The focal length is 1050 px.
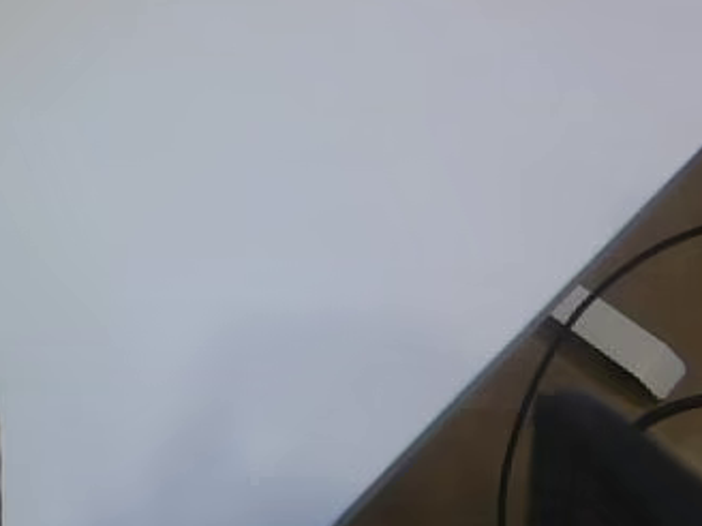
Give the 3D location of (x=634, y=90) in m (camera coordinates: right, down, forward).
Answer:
(0.127, -0.078, 0.488)

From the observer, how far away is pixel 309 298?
40.3cm

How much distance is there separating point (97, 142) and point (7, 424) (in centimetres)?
13.3

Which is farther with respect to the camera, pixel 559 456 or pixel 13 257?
pixel 13 257

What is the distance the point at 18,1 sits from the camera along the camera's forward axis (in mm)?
484

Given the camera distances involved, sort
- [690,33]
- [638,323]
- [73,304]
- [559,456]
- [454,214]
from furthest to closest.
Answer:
[638,323], [690,33], [454,214], [73,304], [559,456]

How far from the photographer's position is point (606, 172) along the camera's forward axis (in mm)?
457

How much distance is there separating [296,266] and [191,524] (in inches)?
4.34

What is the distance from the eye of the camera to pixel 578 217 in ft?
1.447

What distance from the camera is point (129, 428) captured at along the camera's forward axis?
365mm

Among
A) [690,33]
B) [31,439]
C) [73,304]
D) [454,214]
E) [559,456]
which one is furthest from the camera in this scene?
[690,33]

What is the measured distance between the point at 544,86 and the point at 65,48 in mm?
220

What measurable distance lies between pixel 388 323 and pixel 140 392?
0.315ft

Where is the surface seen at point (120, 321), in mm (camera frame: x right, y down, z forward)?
(-86, 22, 389)

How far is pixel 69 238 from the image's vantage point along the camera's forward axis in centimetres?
40.8

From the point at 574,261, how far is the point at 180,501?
0.182 metres

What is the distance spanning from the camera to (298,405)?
0.377m

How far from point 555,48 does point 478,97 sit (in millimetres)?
52

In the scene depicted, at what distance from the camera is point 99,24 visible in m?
0.481

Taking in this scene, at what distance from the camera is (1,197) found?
41.6 centimetres

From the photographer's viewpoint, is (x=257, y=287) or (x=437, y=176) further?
(x=437, y=176)

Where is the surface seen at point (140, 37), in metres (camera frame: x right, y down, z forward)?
(-0.098, -0.105, 0.478)

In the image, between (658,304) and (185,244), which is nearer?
(185,244)
